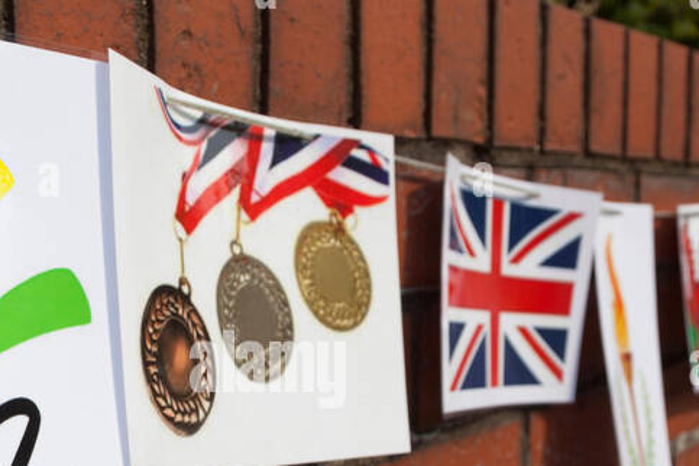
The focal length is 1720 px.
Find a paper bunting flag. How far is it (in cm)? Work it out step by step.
Position in the image: (251, 285)
Edge pixels: (203, 102), (297, 463)
Size in pixels = sqrt((297 - 203)^2 + (463 - 102)^2) = 373 px
True size: about 14.3 cm
Distance = focal length * true size / size in pixels = 1720 * 14.3 / 373 = 65.9 cm
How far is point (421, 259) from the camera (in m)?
0.789
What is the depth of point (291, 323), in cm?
67.6
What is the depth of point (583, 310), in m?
0.926
